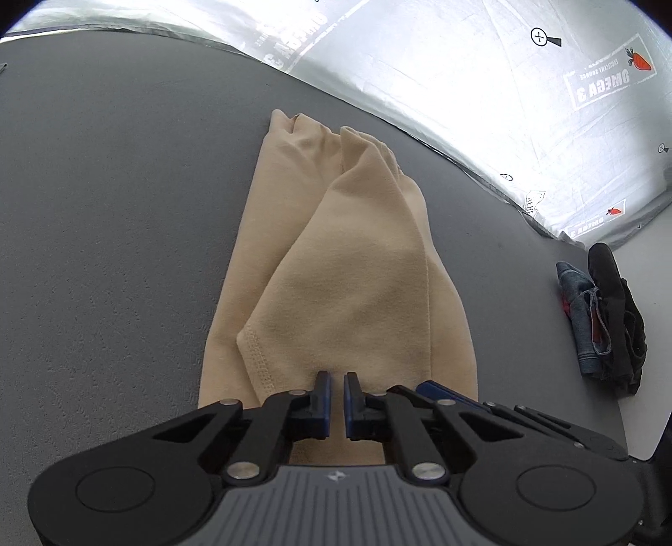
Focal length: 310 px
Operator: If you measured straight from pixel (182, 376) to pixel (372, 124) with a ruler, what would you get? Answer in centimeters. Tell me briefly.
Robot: Approximately 42.3 centimetres.
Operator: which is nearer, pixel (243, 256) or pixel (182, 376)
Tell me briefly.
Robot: Pixel (182, 376) is in front.
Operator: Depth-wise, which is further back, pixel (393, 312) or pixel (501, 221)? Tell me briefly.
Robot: I think pixel (501, 221).
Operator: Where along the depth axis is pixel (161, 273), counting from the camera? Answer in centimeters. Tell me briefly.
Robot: Pixel (161, 273) sits about 15.8 centimetres away.
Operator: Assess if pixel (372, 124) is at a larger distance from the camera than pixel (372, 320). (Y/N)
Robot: Y.
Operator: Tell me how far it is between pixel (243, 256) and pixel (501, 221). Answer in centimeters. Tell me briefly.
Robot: approx 50.3 centimetres
